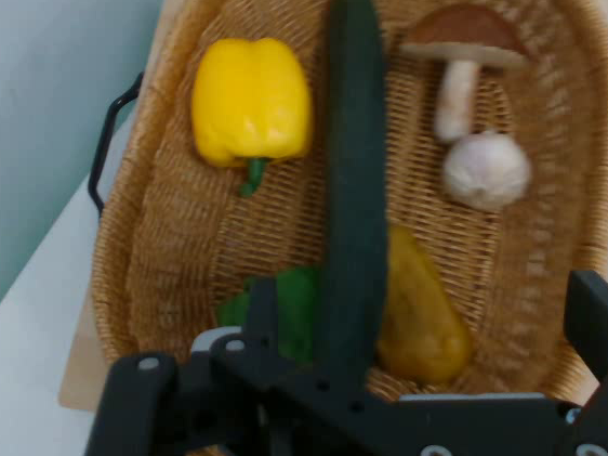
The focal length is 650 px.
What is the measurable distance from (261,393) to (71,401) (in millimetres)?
335

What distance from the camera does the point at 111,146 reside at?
479mm

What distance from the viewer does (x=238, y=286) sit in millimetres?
420

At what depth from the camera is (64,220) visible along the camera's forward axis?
467 mm

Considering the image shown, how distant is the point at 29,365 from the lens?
0.432 metres

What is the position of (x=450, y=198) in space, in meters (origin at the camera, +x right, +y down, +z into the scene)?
(0.095, -0.019, 0.423)

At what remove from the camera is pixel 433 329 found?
349 millimetres

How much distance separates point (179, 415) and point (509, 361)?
28.2 cm

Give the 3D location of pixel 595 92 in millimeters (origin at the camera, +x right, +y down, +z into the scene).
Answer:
(166, -77, 373)

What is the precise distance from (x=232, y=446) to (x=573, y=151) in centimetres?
31.2

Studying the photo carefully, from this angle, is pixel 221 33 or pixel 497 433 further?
pixel 221 33

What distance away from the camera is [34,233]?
1.994 ft

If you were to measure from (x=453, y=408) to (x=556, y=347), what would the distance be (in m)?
0.248

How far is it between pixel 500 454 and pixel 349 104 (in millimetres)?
308

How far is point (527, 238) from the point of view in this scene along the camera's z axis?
398mm

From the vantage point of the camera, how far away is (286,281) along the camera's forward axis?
35.1cm

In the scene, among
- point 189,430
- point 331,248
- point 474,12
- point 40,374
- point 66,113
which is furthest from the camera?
point 66,113

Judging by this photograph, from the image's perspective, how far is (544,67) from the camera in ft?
1.378

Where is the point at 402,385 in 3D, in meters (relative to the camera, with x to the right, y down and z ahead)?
(0.058, 0.092, 0.385)

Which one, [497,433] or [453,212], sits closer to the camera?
[497,433]

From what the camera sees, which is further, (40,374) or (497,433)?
(40,374)

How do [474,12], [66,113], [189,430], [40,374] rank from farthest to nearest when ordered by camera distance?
[66,113] > [40,374] > [474,12] > [189,430]

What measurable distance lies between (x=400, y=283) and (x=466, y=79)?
0.143m
